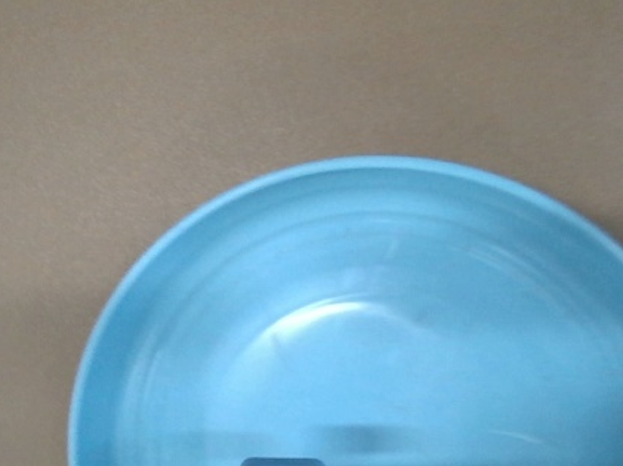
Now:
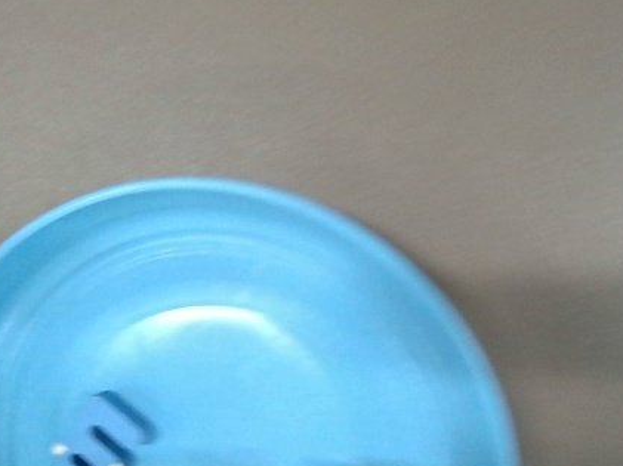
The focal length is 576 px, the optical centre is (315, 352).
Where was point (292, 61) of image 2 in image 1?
[391, 19]
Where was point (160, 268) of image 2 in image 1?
[285, 266]
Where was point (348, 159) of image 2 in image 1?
[468, 110]
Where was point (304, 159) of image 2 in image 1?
[419, 121]
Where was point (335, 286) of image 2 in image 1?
[478, 250]
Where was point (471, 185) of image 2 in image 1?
[615, 110]
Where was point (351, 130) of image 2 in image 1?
[467, 79]
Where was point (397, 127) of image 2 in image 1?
[519, 64]
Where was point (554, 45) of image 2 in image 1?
out of view
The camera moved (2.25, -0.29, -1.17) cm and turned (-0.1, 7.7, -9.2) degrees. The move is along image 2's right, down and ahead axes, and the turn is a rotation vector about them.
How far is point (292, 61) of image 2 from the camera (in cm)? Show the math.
Same point in image 1: (391, 19)
Lens distortion: small
Without the rotation = (391, 19) rotated by (0.1, -7.7, 9.2) degrees = (365, 33)
Shift in x = 365 − 292 = 73 px
Pixels from centre = 365 − 315 = 50 px
Depth = (focal length × move right − pixels from centre × move ahead) ÷ shift = (576 × 2.25 − 50 × (-1.17)) ÷ 73 = (1296 − (-58.5)) ÷ 73 = 1354.5 ÷ 73 = 18.6 cm
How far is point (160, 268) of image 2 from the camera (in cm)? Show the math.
Same point in image 1: (285, 266)
Lens distortion: small
Without the rotation = (285, 266) rotated by (0.1, -7.7, 9.2) degrees = (221, 254)
Shift in x = 221 − 160 = 61 px
Pixels from centre = 221 − 315 = -94 px
Depth = (focal length × move right − pixels from centre × move ahead) ÷ shift = (576 × 2.25 − (-94) × (-1.17)) ÷ 61 = (1296 − 109.98) ÷ 61 = 1186.02 ÷ 61 = 19.4 cm
